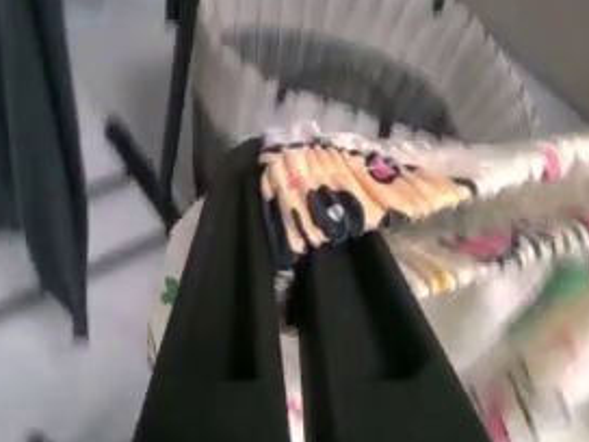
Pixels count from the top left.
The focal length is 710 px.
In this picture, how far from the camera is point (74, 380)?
105.2 cm
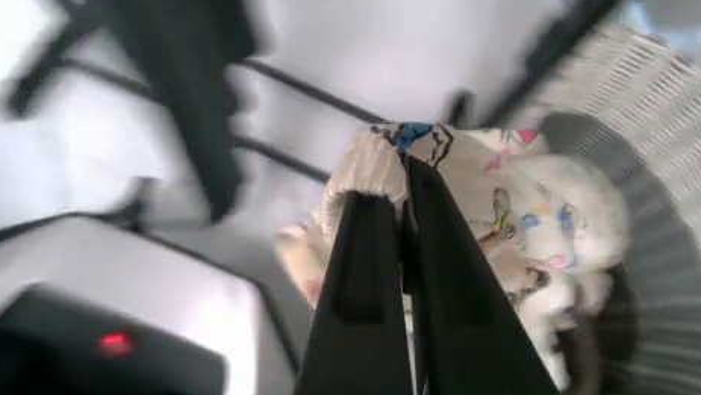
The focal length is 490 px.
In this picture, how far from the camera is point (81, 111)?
86.5 cm
